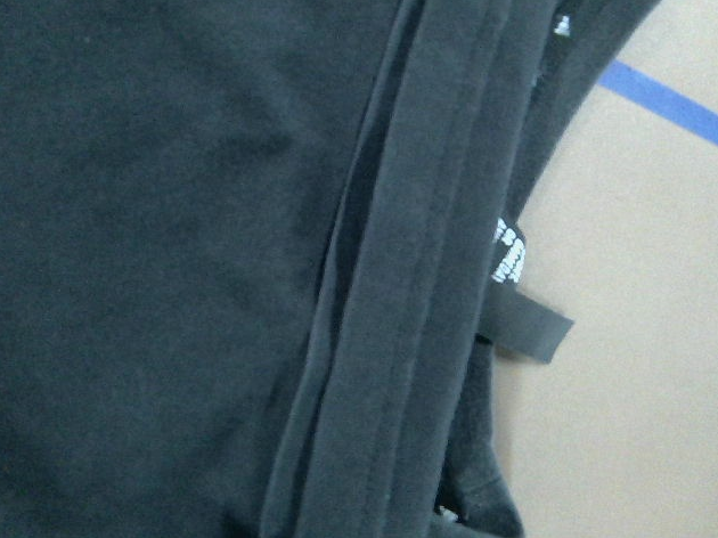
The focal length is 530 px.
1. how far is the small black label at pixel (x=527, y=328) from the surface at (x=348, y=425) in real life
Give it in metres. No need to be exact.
roughly 0.06 metres
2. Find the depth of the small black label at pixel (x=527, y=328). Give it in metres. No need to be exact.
About 0.16 metres.
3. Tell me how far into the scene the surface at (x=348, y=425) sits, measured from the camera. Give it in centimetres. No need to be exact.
That's 14 centimetres.
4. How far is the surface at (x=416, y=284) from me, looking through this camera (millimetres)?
Approximately 139 millimetres.
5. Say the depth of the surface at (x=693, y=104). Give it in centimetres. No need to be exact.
About 18 centimetres.
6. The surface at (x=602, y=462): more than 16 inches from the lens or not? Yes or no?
no
